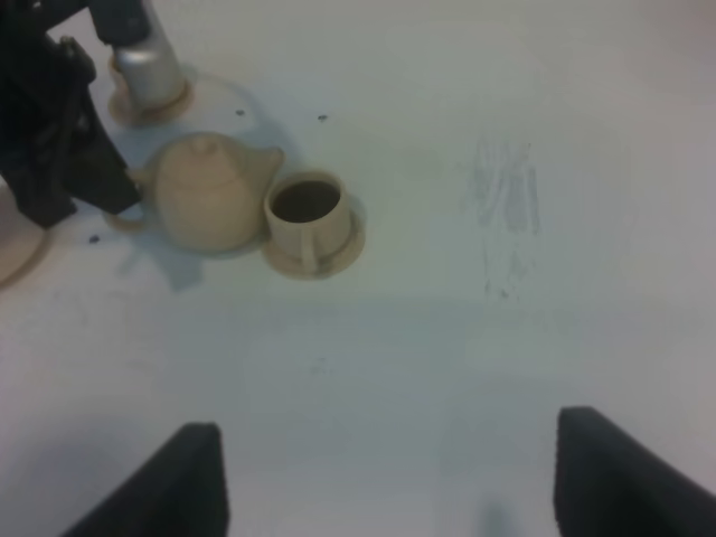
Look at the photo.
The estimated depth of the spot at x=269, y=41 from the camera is 25 inches.
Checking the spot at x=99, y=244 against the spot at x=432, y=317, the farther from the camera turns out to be the spot at x=99, y=244.
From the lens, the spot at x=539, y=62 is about 22 inches away.
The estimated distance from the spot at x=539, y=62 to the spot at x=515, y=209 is 7 inches.
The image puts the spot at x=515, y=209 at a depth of 18 inches.
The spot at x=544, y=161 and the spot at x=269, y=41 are 11 inches apart.
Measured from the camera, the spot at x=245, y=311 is 17 inches away.
